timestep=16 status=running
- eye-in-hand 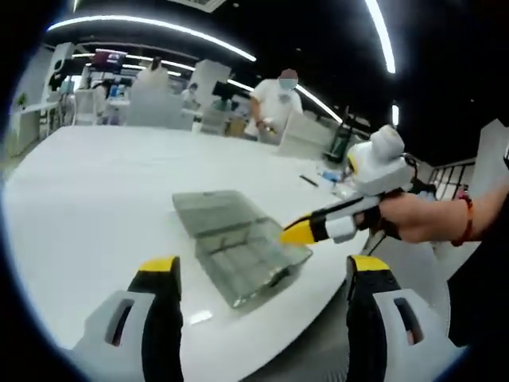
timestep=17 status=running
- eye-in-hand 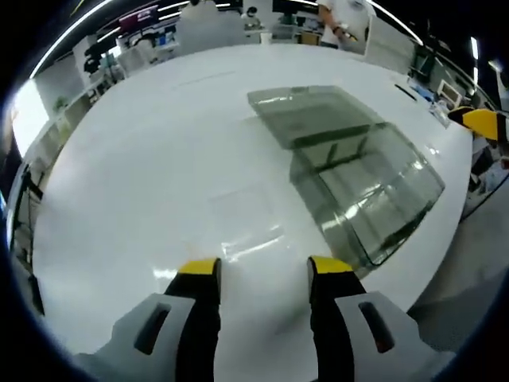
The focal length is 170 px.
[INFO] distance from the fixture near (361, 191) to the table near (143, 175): 0.262 m
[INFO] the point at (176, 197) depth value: 0.161 m
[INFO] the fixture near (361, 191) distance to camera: 0.162 m
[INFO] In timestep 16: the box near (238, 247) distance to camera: 0.290 m
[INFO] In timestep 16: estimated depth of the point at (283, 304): 0.203 m
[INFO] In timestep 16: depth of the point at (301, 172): 0.978 m
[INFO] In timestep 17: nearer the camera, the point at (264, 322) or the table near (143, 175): The point at (264, 322)
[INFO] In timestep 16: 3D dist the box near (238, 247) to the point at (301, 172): 0.763 m
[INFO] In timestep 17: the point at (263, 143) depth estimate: 0.205 m
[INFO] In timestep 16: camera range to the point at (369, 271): 0.078 m
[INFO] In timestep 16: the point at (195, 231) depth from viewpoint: 0.237 m
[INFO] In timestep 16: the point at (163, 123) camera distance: 1.016 m
